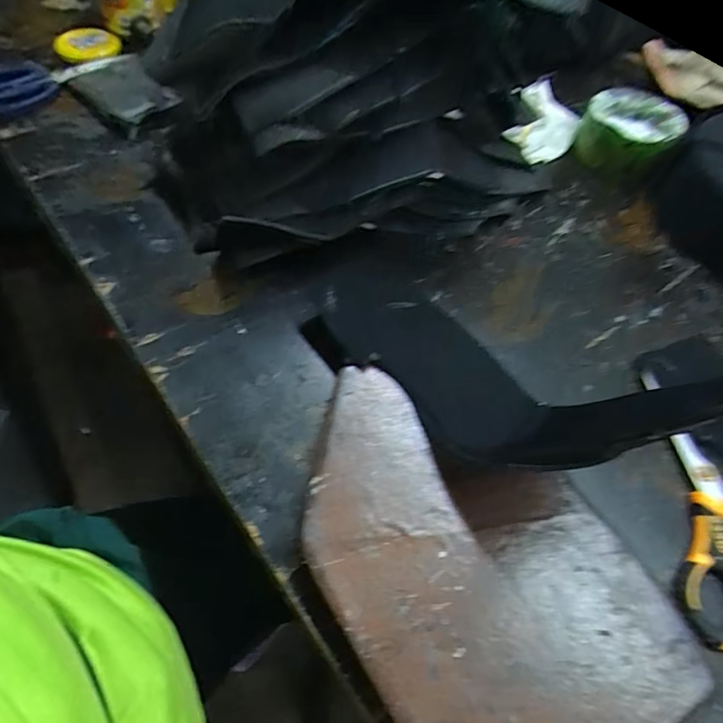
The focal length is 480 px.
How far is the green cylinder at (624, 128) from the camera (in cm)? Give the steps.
Endpoints: (578, 128), (688, 128)
True size ≈ 11.9 cm
Size in the image = 688 − 578 = 110 px
Depth = focal length × true size ÷ size in the image = 480 × 11.9 ÷ 110 = 51.9 cm
